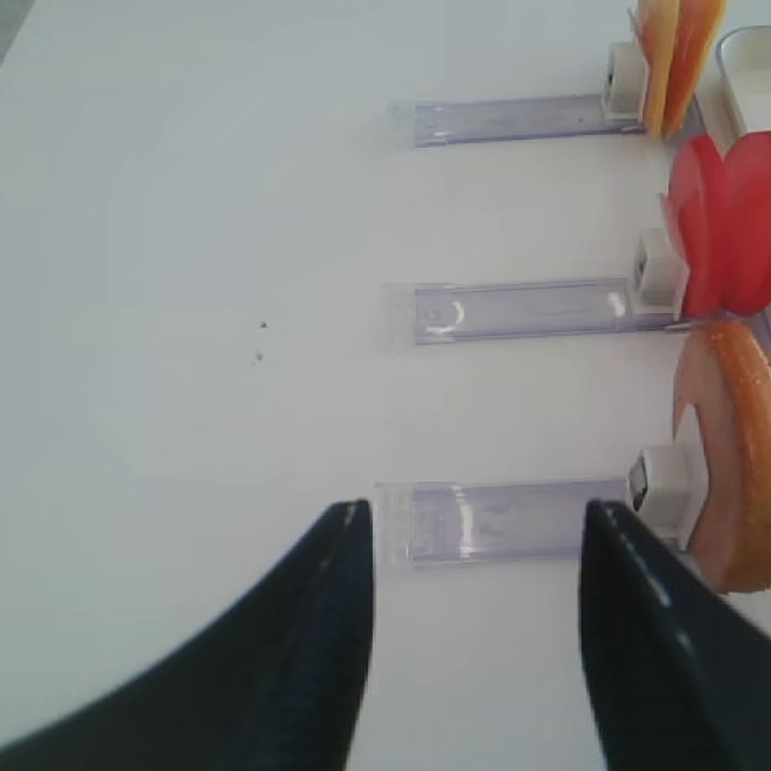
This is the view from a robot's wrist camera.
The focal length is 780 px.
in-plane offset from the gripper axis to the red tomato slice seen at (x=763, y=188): Right 13cm, up 1cm
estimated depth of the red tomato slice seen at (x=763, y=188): 34cm
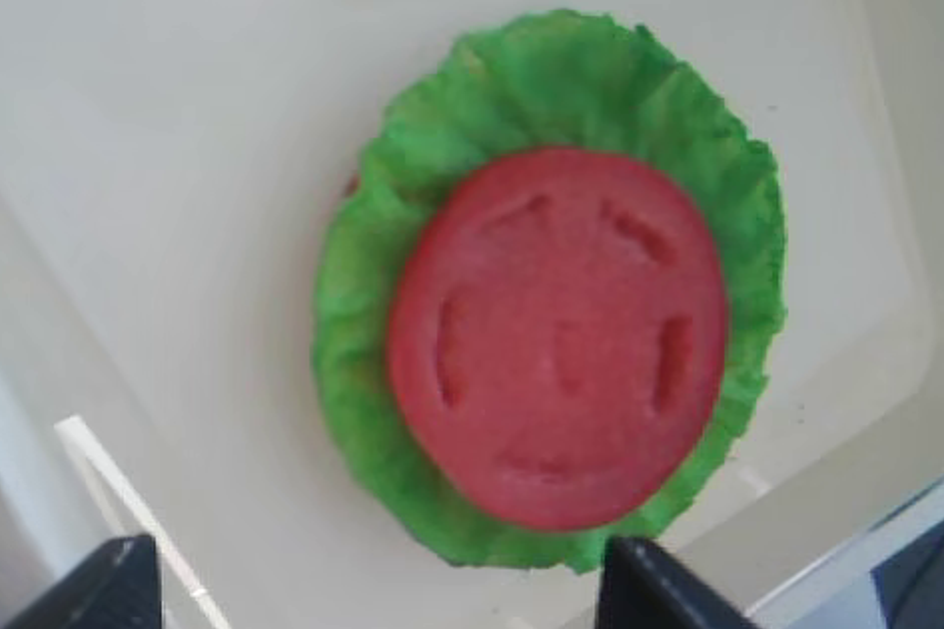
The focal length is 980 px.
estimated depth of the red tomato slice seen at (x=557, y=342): 20cm
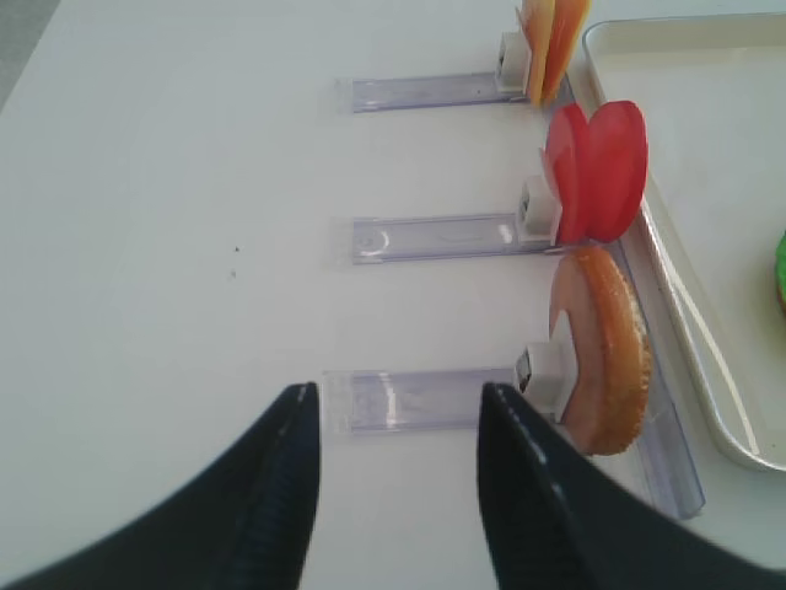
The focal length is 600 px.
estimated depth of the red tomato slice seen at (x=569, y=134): 34cm
